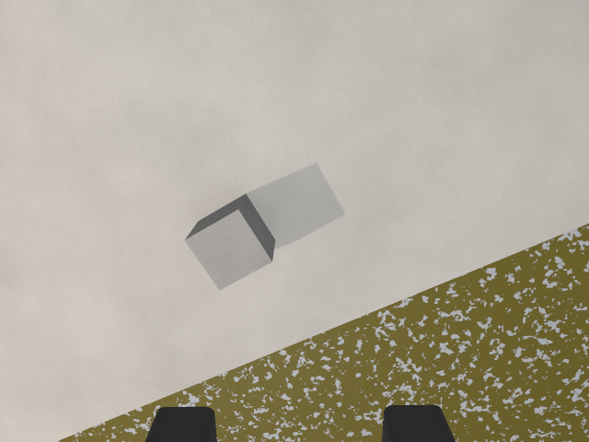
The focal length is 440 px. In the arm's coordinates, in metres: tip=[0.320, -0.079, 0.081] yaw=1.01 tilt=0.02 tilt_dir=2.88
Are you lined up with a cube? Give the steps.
Cube: at (232, 242)
Going straight down, the gripper lands at: (298, 249)
Gap right in the image ≈ -0.025 m
Gap up in the image ≈ 0.013 m
Image right, in the arm's axes = (cos(yaw), sin(yaw)) = (cos(1.01), sin(1.01)) = (0.532, 0.847)
Image up, in the arm's axes = (-sin(yaw), cos(yaw)) = (-0.847, 0.532)
Move = gap right × image right + gap up × image up = -0.025 × (0.532, 0.847) + 0.013 × (-0.847, 0.532) = (-0.024, -0.014) m
Goal = tip + move = (0.320, -0.079) + (-0.024, -0.014) = (0.296, -0.093) m
Length of the move = √((-0.024)² + (-0.014)²) = 0.028 m
Lined up (within 0.02 m)? 0.028 ≥ 0.02, so no
